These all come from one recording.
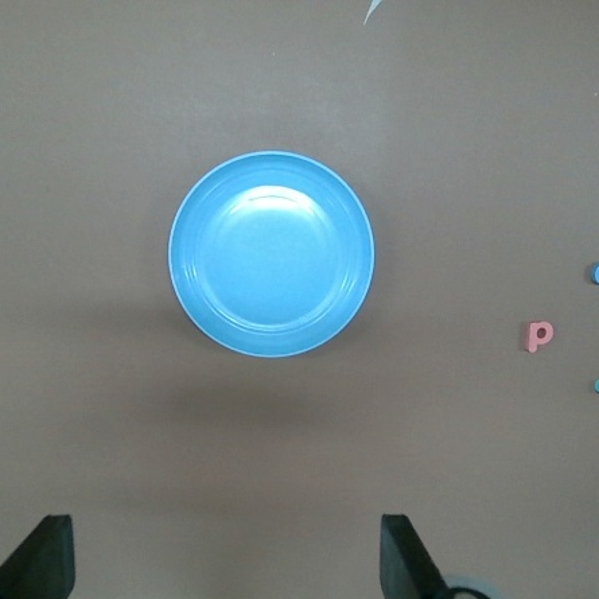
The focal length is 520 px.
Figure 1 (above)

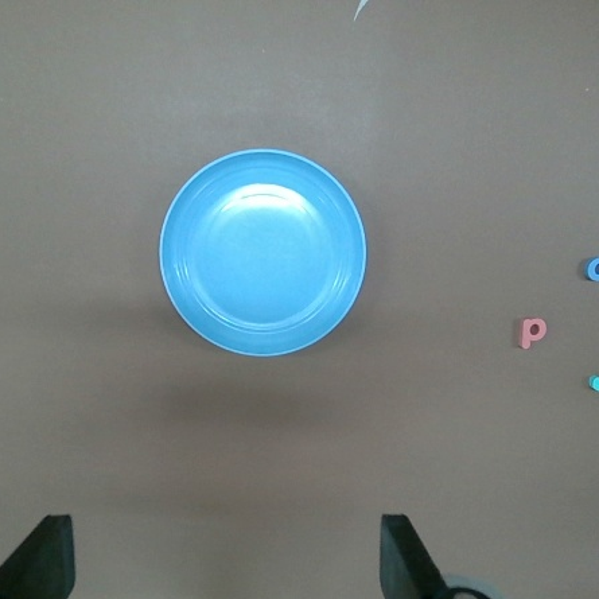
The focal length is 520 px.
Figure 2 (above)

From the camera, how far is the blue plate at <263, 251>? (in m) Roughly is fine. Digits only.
0.52
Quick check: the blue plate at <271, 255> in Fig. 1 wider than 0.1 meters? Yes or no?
Yes.
